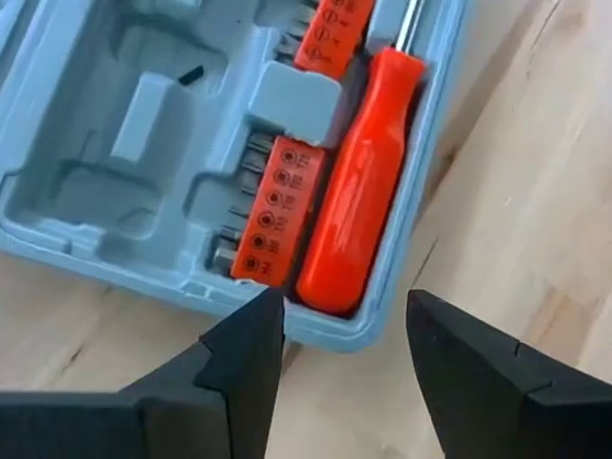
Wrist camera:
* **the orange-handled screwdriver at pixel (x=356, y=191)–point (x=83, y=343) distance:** 10.3 centimeters
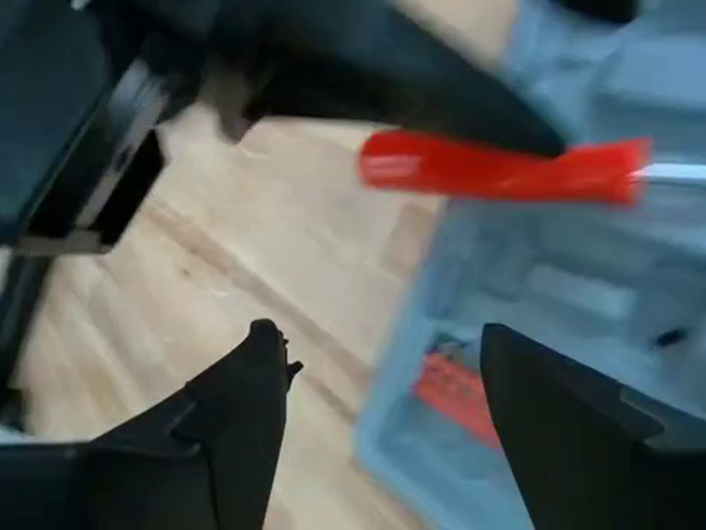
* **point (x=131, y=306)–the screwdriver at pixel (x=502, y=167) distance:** 31.0 centimeters
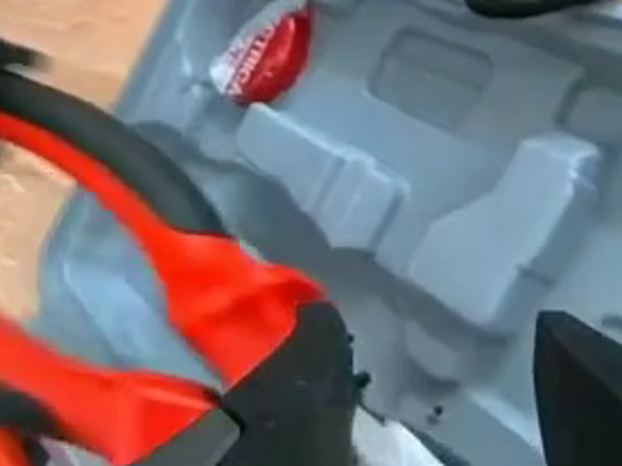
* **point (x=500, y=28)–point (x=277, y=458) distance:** 11.5 centimeters
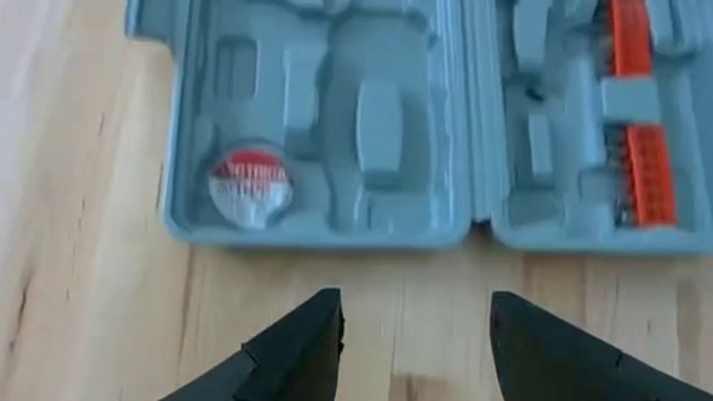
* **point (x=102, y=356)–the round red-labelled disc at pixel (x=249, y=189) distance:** 9.1 centimeters
